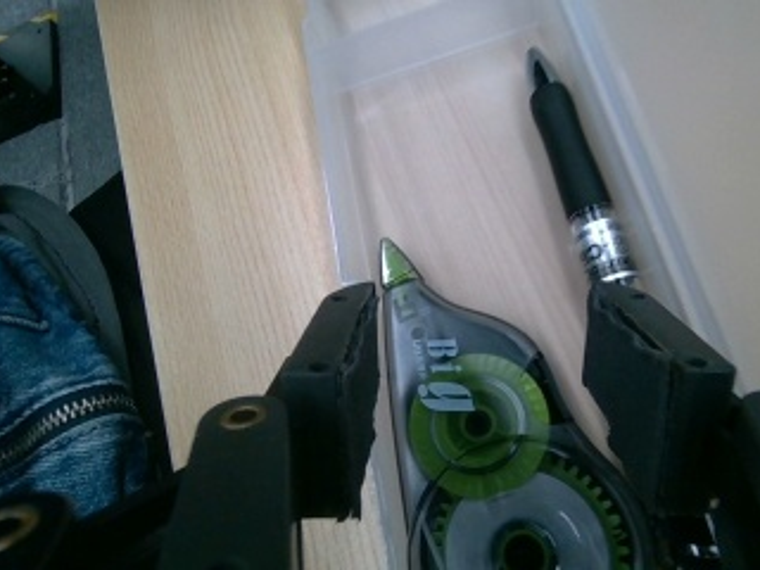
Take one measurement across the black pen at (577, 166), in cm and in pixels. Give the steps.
Actual span ≈ 1.0 cm
Endpoints: (554, 175), (592, 161)
Span in pixels = √((592 - 554)² + (175 - 161)²) = 40 px
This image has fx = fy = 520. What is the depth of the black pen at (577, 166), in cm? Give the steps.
Distance = focal length × actual span / span in pixels = 520 × 1.0 / 40 = 13.0 cm
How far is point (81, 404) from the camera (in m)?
0.186
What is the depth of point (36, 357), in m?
0.196
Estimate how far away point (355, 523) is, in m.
0.121
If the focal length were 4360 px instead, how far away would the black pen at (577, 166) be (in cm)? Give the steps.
Distance = focal length × actual span / span in pixels = 4360 × 1.0 / 40 = 109.0 cm
